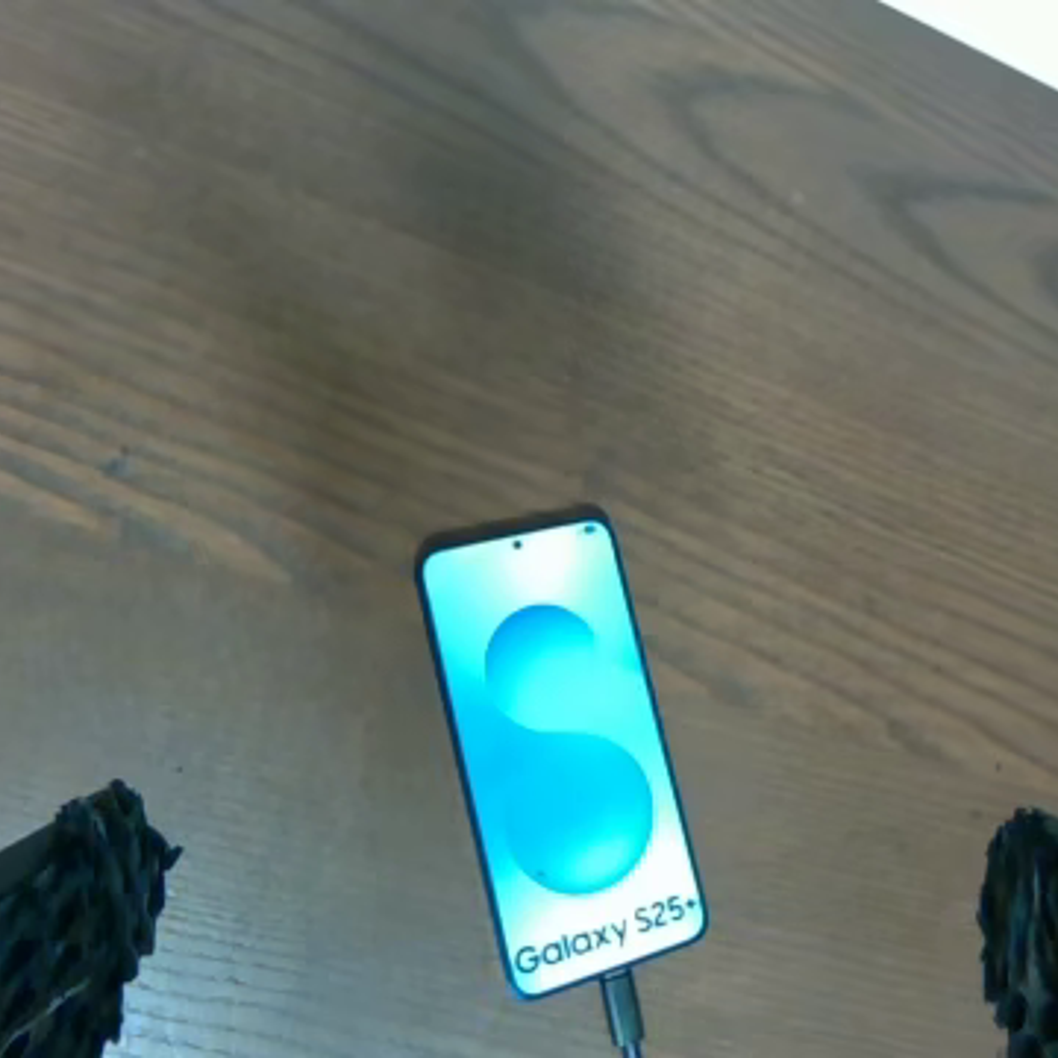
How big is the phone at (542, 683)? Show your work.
Actual size ≈ 16.2 cm
Edges: (502, 520), (613, 968)
Apparent size = √((613 − 502)² + (968 − 520)²) = 462 px
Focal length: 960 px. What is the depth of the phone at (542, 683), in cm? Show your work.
Distance from the camera = focal length × actual size / apparent size = 960 × 16.2 / 462 = 33.7 cm
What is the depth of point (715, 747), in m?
0.363
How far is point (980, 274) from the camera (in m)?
0.447
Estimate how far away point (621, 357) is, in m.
0.382
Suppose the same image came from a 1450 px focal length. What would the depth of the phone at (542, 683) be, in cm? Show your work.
Distance from the camera = focal length × actual size / apparent size = 1450 × 16.2 / 462 = 50.8 cm
